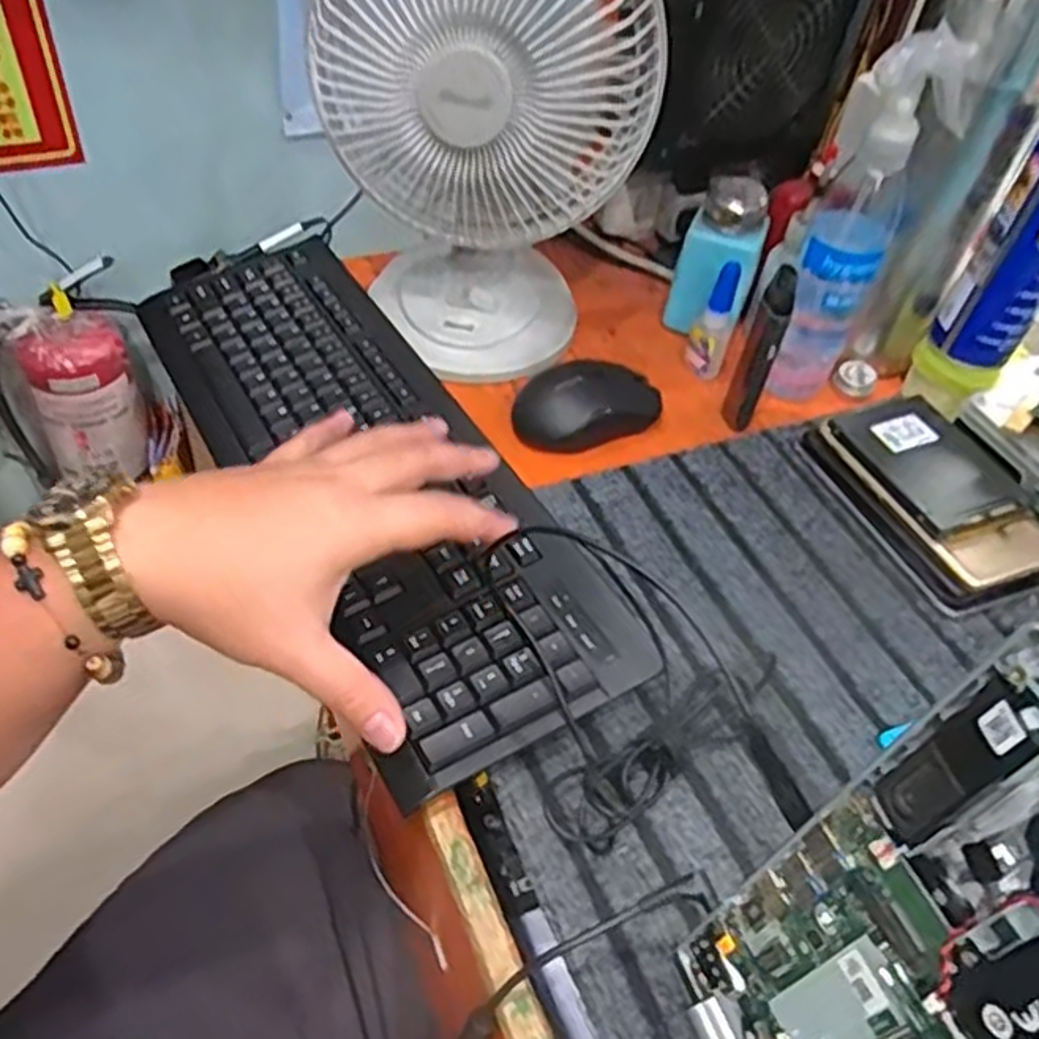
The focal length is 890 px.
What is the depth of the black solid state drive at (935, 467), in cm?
51.9
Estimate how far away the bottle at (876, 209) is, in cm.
54.0
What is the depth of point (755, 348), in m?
0.54
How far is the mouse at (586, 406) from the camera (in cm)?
57.3
